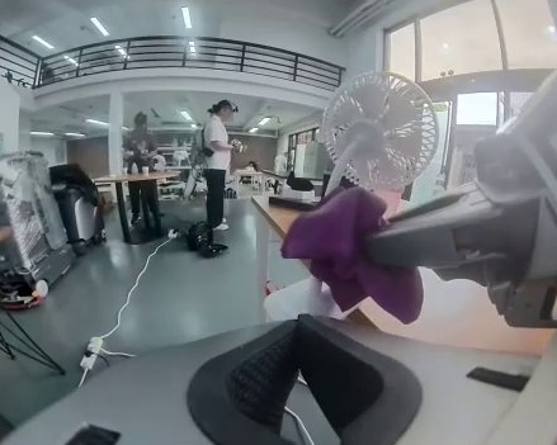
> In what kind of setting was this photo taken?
A large indoor workspace with an upper level
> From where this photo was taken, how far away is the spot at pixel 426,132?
0.17 metres
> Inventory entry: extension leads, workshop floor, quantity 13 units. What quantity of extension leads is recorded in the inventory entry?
13 units
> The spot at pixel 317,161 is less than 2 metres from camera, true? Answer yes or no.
no
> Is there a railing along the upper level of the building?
Yes, a dark railing runs along the upper level.
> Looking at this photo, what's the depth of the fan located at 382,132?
0.18 metres
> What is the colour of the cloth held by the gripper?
Purple
